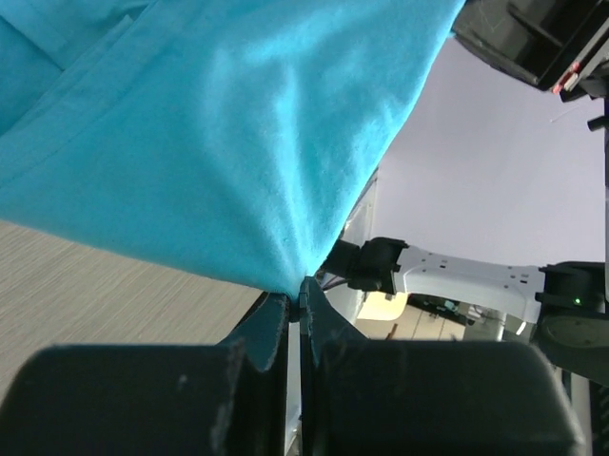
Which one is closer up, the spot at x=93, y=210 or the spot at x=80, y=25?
the spot at x=93, y=210
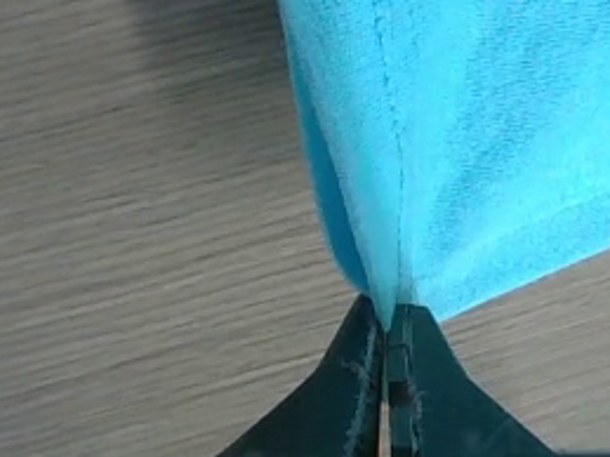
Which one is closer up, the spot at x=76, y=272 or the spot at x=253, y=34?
the spot at x=253, y=34
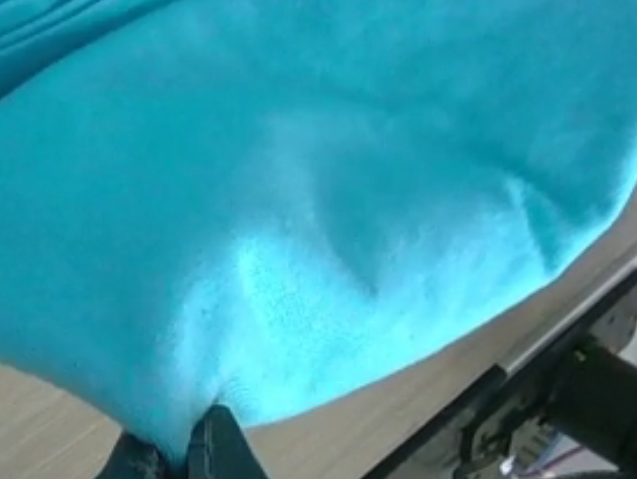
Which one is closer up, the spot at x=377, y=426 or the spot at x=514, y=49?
the spot at x=514, y=49
